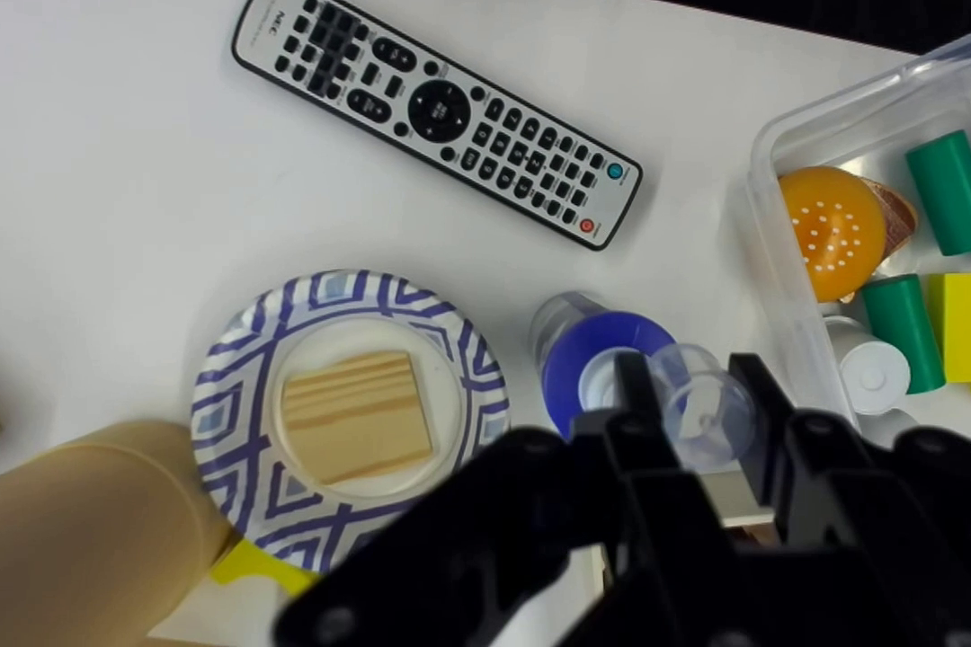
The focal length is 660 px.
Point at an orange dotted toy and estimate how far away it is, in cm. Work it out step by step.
Location: (830, 199)
Endpoints: (820, 167), (860, 287)
Apparent span = √((860 − 820)² + (287 − 167)²) = 126 px
Physical span ≈ 6.7 cm
Distance from the camera = focal length × physical span ÷ apparent span = 660 × 6.7 ÷ 126 = 35.1 cm
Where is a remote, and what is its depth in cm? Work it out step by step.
Location: (310, 43)
Endpoints: (412, 154), (459, 65)
Apparent span = √((459 − 412)² + (154 − 65)²) = 101 px
Physical span ≈ 5.0 cm
Distance from the camera = focal length × physical span ÷ apparent span = 660 × 5.0 ÷ 101 = 32.7 cm
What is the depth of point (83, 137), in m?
0.330
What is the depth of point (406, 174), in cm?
34.9
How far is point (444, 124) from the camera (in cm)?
33.0
